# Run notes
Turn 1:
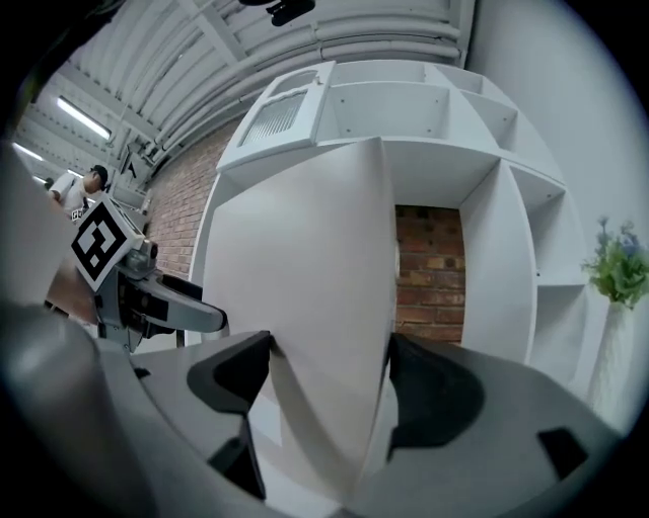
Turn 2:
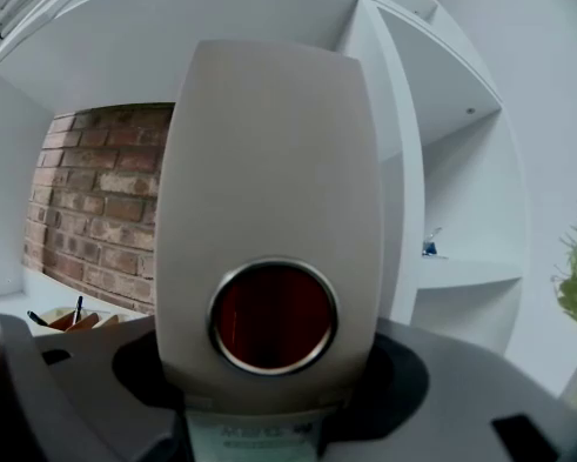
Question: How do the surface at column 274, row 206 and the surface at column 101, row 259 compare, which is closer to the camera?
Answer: I'd say the surface at column 274, row 206.

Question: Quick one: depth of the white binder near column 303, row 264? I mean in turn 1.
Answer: Maybe 93 mm.

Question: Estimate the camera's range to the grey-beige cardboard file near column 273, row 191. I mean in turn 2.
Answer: About 68 mm.

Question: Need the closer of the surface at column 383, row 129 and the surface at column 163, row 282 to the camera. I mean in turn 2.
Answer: The surface at column 163, row 282, I think.

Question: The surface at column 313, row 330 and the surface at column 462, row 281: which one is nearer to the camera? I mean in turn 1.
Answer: The surface at column 313, row 330 is closer.

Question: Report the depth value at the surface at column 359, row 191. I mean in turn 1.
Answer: 82 mm from the camera.

